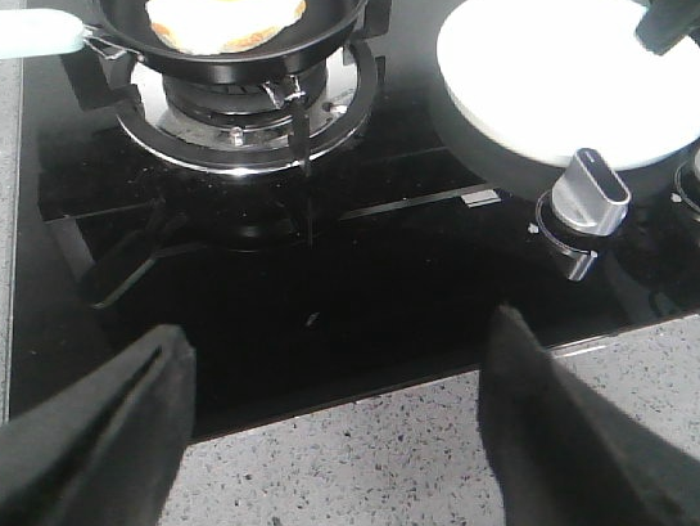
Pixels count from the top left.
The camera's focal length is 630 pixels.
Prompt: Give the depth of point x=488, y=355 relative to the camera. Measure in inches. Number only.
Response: 4.7

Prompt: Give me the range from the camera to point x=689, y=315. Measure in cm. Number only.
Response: 33.4

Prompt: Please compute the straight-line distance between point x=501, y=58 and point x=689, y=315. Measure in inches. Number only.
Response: 8.5

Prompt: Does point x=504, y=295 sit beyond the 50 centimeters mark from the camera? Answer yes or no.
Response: no

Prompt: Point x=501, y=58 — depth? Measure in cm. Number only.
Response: 44.4

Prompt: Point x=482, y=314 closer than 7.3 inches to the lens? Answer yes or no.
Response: no

